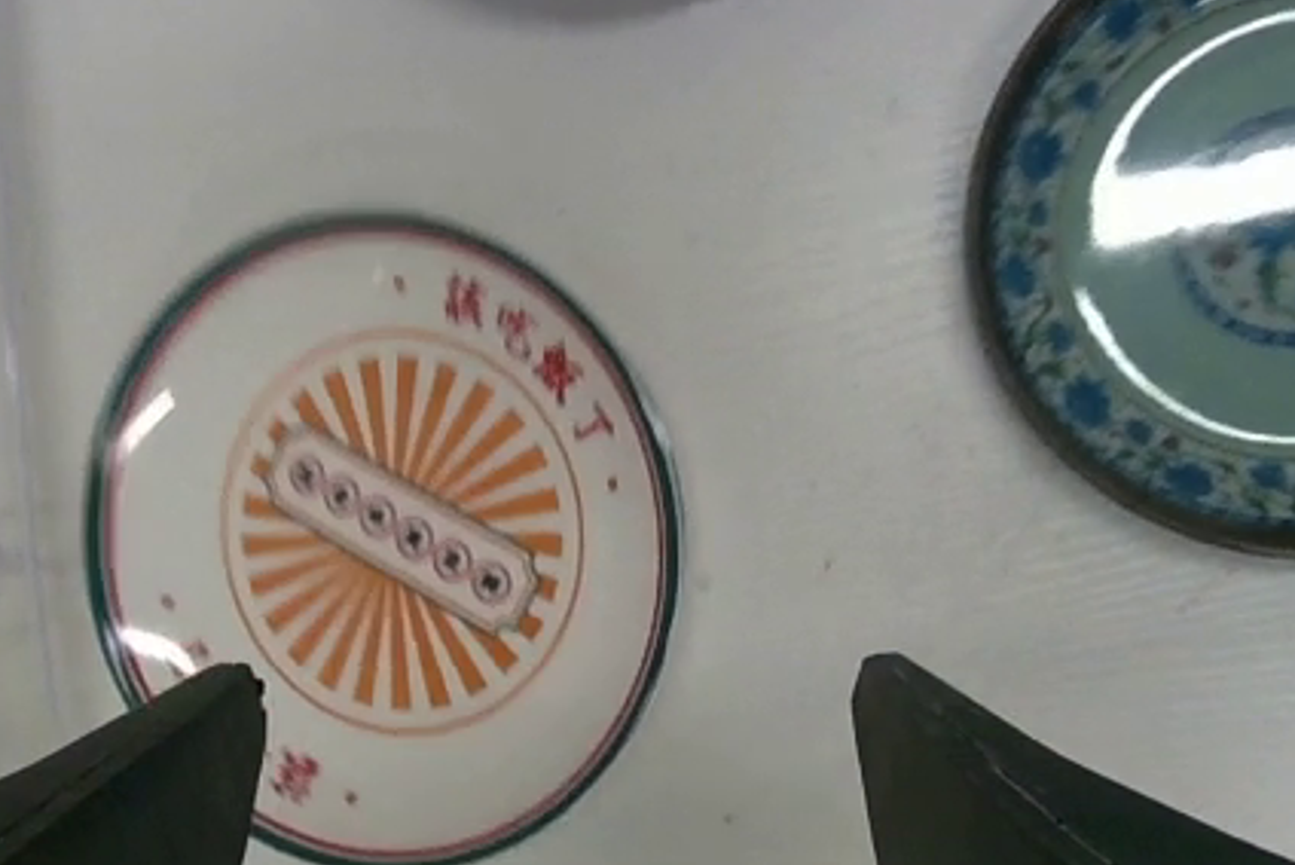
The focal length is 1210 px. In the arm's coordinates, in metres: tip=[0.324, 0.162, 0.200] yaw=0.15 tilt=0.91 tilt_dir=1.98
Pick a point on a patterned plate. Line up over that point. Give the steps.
Patterned plate: at (1269, 242)
Where the gripper would land: (790, 596)
Error right in the picture ≈ 0.112 m
Error up in the picture ≈ 0.082 m
Picture right, in the arm's axes = (cos(yaw), sin(yaw)) = (cos(0.15), sin(0.15)) = (0.989, 0.149)
Picture up, in the arm's axes = (-sin(yaw), cos(yaw)) = (-0.149, 0.989)
Move = error right * picture right + error up * picture up = 0.112 * (0.989, 0.149) + 0.082 * (-0.149, 0.989) = (0.099, 0.098) m
Target = tip + move = (0.324, 0.162) + (0.099, 0.098) = (0.423, 0.260) m
Distance to move = sqrt(0.099^2 + 0.098^2) = 0.139 m
Lined up to begin with (within 0.02 m)? 0.139 >= 0.02, so no
